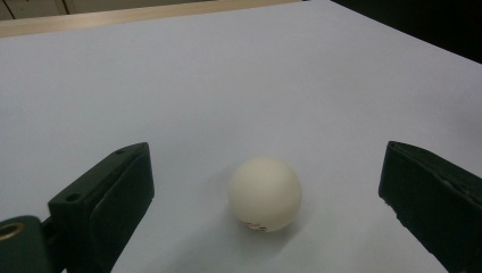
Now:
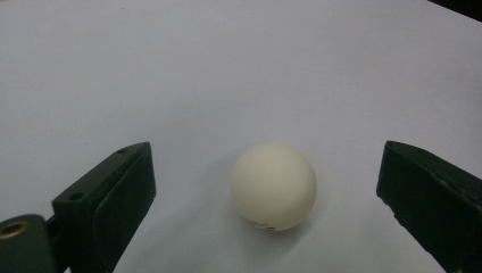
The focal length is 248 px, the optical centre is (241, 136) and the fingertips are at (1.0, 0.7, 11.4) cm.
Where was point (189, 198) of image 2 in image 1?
[188, 206]
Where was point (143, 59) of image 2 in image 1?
[149, 84]
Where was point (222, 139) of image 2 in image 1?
[219, 155]
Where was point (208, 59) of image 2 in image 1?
[207, 85]
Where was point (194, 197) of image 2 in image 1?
[193, 205]
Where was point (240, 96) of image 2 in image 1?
[235, 117]
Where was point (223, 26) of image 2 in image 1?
[221, 56]
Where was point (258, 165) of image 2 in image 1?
[252, 174]
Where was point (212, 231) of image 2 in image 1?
[209, 234]
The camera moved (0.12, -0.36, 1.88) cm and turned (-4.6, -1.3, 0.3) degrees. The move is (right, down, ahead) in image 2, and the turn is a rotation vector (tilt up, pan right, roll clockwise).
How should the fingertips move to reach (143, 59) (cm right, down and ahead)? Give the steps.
Match in image 1: (149, 84)
Lens distortion: small
Without the rotation = (149, 84) rotated by (4.6, 1.3, -0.3) degrees = (153, 64)
Disparity in x = 153 - 143 = 10 px
Pixels from centre = 153 - 241 = -88 px
Depth = (focal length × move right - pixels from centre × move ahead) / disparity = (248 × 0.12 - (-88) × 1.88) / 10 = (29.76 - (-165.44)) / 10 = 195.2 / 10 = 19.5 cm
Right of the camera = (x - centre x) × depth / focal length = (143 - 241) × 19.5 / 248 = -7.7 cm
Down from the camera = (y - centre y) × depth / focal length = (59 - 136) × 19.5 / 248 = -6.1 cm
From the fingertips = (right, down, depth) - fingertips = (-7.7, -6.1, 19.5) - (1.0, 0.7, 11.4) = (-8.7, -6.8, 8.1) cm
Is that point where the fingertips would close? no
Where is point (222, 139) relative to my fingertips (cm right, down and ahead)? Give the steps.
Match in image 1: (219, 155)
Lens distortion: small
Without the rotation = (219, 155) rotated by (4.6, 1.3, -0.3) degrees = (225, 135)
Disparity in y = 135 - 139 = -4 px, too small to triangulate
Estimated depth ≈ 15.5 cm
Right of the camera = (x - centre x) × depth / focal length = (222 - 241) × 15.5 / 248 = -1.2 cm
Down from the camera = (y - centre y) × depth / focal length = (139 - 136) × 15.5 / 248 = 0.2 cm
From the fingertips = (right, down, depth) - fingertips = (-1.2, 0.2, 15.5) - (1.0, 0.7, 11.4) = (-2.2, -0.5, 4.1) cm
Is that point where the fingertips would close? no
